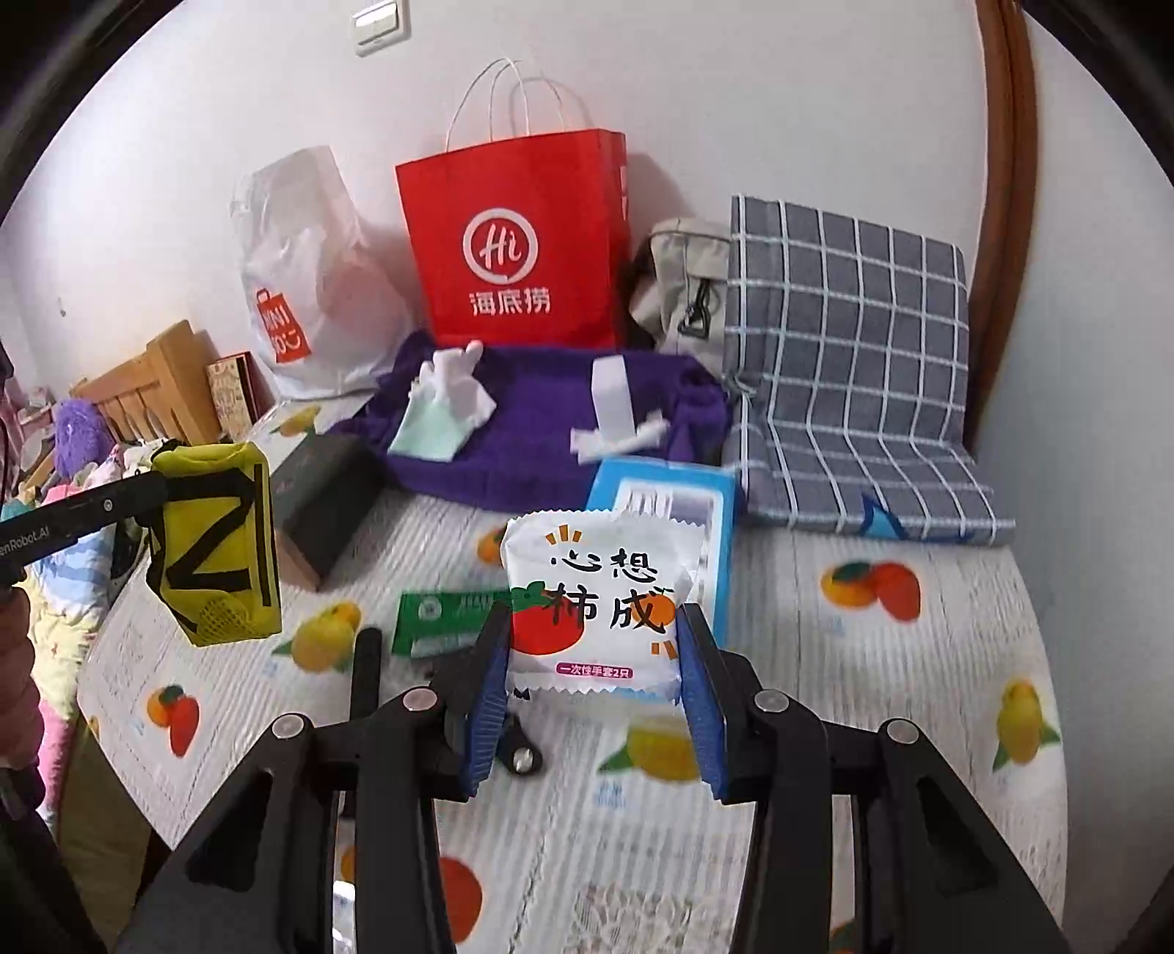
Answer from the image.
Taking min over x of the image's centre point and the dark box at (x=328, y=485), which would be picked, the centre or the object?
The object
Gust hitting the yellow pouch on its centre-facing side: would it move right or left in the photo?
Left
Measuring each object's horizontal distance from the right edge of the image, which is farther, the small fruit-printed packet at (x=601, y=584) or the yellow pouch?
The yellow pouch
